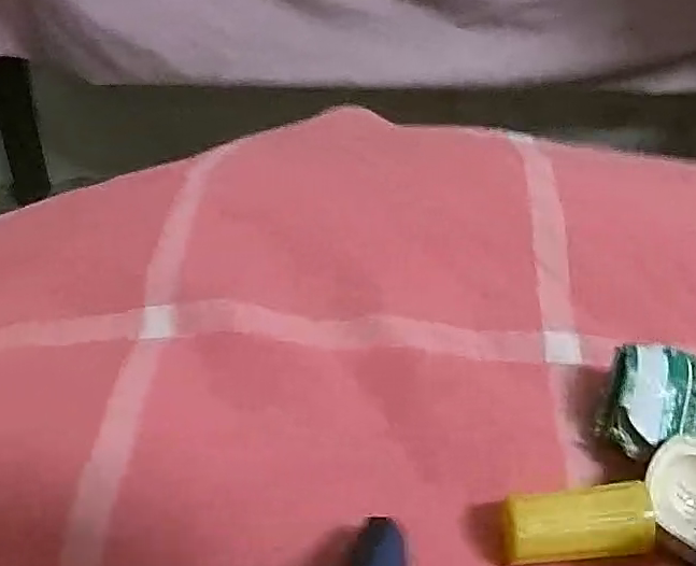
- Depth to the spot at pixel [670, 130], please. [inches] Tell me briefly.
- Close to 37.7 inches.
- I'm trying to tell which is farther from the camera, the spot at pixel [198, 446] or the spot at pixel [67, 320]. Answer in a sentence.
- It's the spot at pixel [67, 320].
- Can you estimate how far the spot at pixel [198, 446] is from the spot at pixel [67, 320], in inches? Tell me briefly.
- Roughly 2.4 inches.
- Find the depth of the spot at pixel [30, 489]. [inches] Tell me briefly.
- Approximately 5.1 inches.
- how far the spot at pixel [30, 489] from the spot at pixel [599, 295]
[inches] Tell me briefly.
- Looks like 5.9 inches.
- Assess if the spot at pixel [249, 194] is at a larger distance from the camera than the spot at pixel [599, 295]. Return a boolean.
- true
